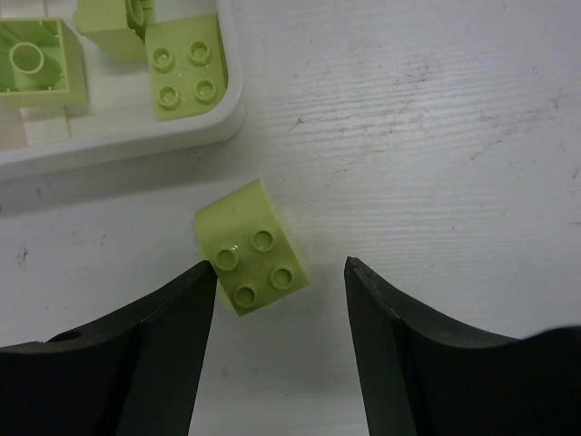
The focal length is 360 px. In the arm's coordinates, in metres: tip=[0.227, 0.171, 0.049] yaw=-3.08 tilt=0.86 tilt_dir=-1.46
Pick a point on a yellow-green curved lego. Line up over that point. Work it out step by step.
Yellow-green curved lego: pixel (249, 245)
Where the gripper would land: (279, 266)
Error right in the image ≈ -0.010 m
Error up in the image ≈ 0.011 m
Image right, in the arm's axes = (cos(yaw), sin(yaw)) = (cos(-3.08), sin(-3.08)) = (-0.998, -0.062)
Image up, in the arm's axes = (-sin(yaw), cos(yaw)) = (0.062, -0.998)
Move = error right * image right + error up * image up = -0.010 * (-0.998, -0.062) + 0.011 * (0.062, -0.998) = (0.011, -0.010) m
Goal = tip + move = (0.227, 0.171) + (0.011, -0.010) = (0.238, 0.161) m
Length of the move = sqrt(0.011^2 + (-0.010)^2) = 0.015 m
Lined up before moving (within 0.02 m)? 0.015 < 0.02, so yes
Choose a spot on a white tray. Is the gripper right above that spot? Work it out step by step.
White tray: pixel (29, 135)
Where the gripper would land: (279, 266)
Error right in the image ≈ -0.121 m
Error up in the image ≈ 0.062 m
Image right, in the arm's axes = (cos(yaw), sin(yaw)) = (cos(-3.08), sin(-3.08)) = (-0.998, -0.062)
Image up, in the arm's axes = (-sin(yaw), cos(yaw)) = (0.062, -0.998)
Move = error right * image right + error up * image up = -0.121 * (-0.998, -0.062) + 0.062 * (0.062, -0.998) = (0.125, -0.054) m
Goal = tip + move = (0.227, 0.171) + (0.125, -0.054) = (0.352, 0.117) m
Length of the move = sqrt(0.125^2 + (-0.054)^2) = 0.136 m
Lined up (within 0.02 m)? 0.136 >= 0.02, so no
